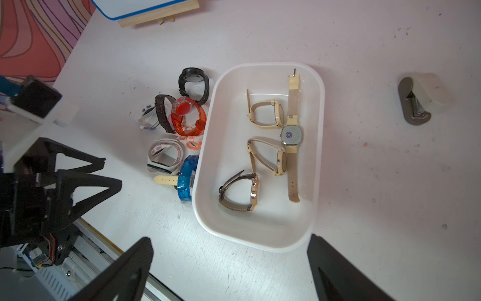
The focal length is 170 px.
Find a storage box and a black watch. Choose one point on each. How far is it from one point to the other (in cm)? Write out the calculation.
Storage box: pixel (273, 226), depth ≈ 26.0 cm
Black watch: pixel (194, 78), depth ≈ 36.0 cm
Gap across the image ≈ 29.1 cm
Depth gap = 36.0 - 26.0 = 10.0 cm
Total distance = √(gap across the image² + depth gap²) = √(29.1² + 10.0²) = 30.8 cm
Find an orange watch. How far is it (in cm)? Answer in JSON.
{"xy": [182, 108], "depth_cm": 32.7}
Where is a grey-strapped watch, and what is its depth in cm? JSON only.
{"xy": [254, 190], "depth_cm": 25.8}
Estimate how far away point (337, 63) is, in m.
0.305
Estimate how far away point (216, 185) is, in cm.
29.8
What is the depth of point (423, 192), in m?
0.231
